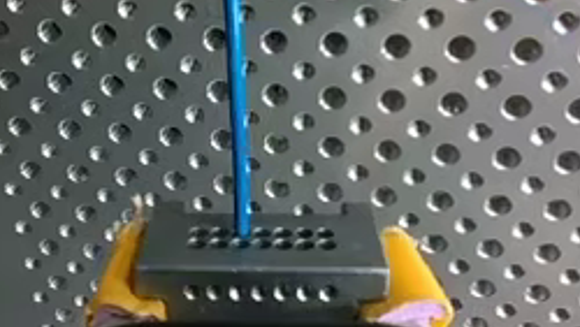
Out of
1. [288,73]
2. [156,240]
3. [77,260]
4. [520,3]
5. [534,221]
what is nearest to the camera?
[156,240]

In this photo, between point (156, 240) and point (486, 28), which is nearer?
point (156, 240)

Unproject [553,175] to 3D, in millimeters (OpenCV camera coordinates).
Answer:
(91, 4, 248)

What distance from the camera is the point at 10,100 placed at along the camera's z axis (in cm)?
26.0

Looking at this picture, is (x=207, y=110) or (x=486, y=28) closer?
(x=486, y=28)

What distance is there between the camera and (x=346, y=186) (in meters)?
0.262

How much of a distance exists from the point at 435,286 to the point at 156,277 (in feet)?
0.151

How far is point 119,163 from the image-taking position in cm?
27.0

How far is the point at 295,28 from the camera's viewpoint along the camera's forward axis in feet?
0.756

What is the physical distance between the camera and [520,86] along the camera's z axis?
232 mm

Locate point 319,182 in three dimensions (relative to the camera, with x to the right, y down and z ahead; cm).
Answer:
(1.1, 0.7, 26.2)

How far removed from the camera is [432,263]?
0.276 m

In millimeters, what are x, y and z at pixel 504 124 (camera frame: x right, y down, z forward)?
(72, -13, 240)

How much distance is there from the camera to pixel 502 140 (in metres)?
0.244

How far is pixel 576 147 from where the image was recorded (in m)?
0.242

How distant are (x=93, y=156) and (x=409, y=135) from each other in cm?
12.1

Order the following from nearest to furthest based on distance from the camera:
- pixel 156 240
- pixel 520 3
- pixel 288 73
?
1. pixel 156 240
2. pixel 520 3
3. pixel 288 73

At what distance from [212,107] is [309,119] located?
36mm

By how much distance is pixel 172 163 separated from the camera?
26.7 centimetres

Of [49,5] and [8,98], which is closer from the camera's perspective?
[49,5]

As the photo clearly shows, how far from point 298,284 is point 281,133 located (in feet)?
0.478

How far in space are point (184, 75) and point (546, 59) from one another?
0.394 feet
